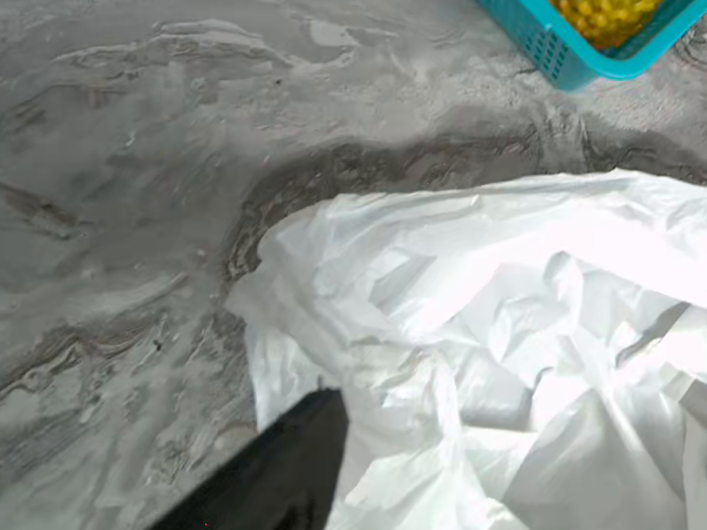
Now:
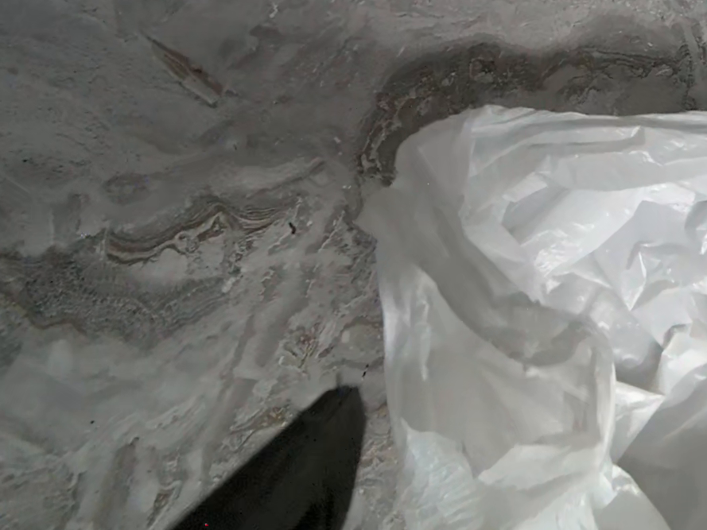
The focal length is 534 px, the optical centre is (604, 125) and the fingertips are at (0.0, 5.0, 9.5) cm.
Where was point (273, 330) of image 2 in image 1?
[140, 452]
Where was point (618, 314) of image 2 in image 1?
[490, 368]
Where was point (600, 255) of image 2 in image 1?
[466, 316]
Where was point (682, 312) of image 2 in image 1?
[548, 355]
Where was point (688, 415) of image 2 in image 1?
[562, 449]
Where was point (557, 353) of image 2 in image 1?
[402, 376]
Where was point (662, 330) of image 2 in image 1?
[532, 376]
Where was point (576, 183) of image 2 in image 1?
[431, 251]
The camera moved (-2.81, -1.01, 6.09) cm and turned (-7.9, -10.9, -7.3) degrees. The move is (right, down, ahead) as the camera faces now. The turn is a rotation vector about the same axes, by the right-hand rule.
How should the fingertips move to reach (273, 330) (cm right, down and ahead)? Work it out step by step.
Match in image 1: (140, 452)
Lens distortion: small, but non-square pixels can throw off triangulation
Depth: about 27.1 cm
Right of the camera: about -16.8 cm
Down from the camera: about 9.8 cm
Offset = (right, down, depth) - fingertips = (-16.8, 9.8, 27.1) - (0.0, 5.0, 9.5) = (-16.8, 4.8, 17.6) cm
Between the fingers? no
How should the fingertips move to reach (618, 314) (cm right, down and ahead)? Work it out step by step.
Match in image 1: (490, 368)
Lens distortion: small
With the camera's turn undone = (490, 368) rotated by (7.9, 10.9, 7.3) degrees = (573, 270)
Shift in x = 573 - 618 = -45 px
Pixels from centre = 573 - 604 = -31 px
Depth = (focal length * move right - pixels from centre * move ahead) / shift = (534 * (-2.81) - (-31) * 6.09) / (-45) = (-1500.54 - (-188.79)) / (-45) = -1311.75 / (-45) = 29.1 cm
Right of the camera: about 0.8 cm
Down from the camera: about 9.7 cm
Offset = (right, down, depth) - fingertips = (0.8, 9.7, 29.1) - (0.0, 5.0, 9.5) = (0.8, 4.7, 19.6) cm
Between the fingers? no
